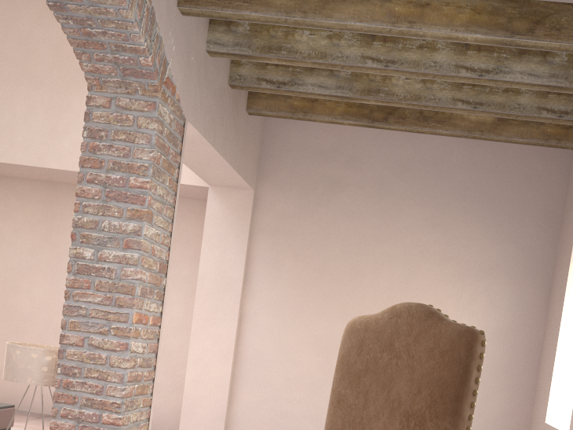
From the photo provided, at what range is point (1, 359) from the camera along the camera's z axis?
707 centimetres

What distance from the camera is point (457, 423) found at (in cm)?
176

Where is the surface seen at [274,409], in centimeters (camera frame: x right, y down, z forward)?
(-11, 161, 587)

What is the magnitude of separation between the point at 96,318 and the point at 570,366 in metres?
3.34

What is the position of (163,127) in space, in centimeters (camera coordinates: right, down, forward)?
(-65, -44, 405)

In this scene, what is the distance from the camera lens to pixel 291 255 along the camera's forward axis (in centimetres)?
608

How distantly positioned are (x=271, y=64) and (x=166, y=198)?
4.76 feet

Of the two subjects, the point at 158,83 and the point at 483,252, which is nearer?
the point at 158,83

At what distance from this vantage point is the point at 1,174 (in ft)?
24.0

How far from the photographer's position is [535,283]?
225 inches

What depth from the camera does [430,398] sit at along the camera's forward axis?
180 centimetres

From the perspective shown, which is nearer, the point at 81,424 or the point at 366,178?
the point at 81,424

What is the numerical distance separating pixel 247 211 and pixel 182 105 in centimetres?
193

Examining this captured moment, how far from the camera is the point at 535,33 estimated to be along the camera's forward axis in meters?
3.78

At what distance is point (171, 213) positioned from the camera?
4.25m

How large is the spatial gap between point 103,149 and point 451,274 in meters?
3.07

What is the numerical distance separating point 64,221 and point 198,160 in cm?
241

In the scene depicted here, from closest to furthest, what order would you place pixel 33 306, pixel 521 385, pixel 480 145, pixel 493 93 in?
1. pixel 493 93
2. pixel 521 385
3. pixel 480 145
4. pixel 33 306

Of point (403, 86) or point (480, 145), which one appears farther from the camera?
point (480, 145)

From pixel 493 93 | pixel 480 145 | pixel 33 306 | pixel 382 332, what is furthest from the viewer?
pixel 33 306

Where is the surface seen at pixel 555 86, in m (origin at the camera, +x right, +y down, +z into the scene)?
(1.54, -0.72, 4.28)

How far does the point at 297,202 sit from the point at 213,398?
178cm

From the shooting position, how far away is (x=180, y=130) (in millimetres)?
4315
